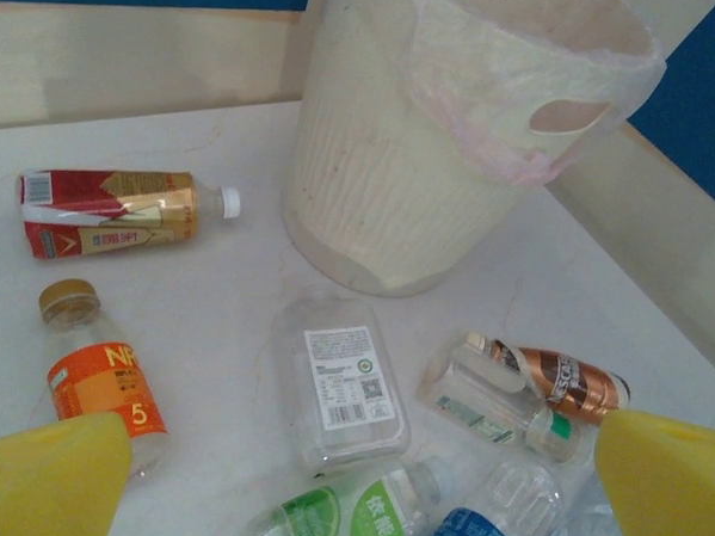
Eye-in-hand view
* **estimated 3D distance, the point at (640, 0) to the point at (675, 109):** 158 mm.
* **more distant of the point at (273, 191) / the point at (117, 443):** The point at (273, 191).
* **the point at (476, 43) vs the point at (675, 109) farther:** The point at (675, 109).
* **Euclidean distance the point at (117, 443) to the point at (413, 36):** 269 mm.
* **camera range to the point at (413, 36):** 280 mm.
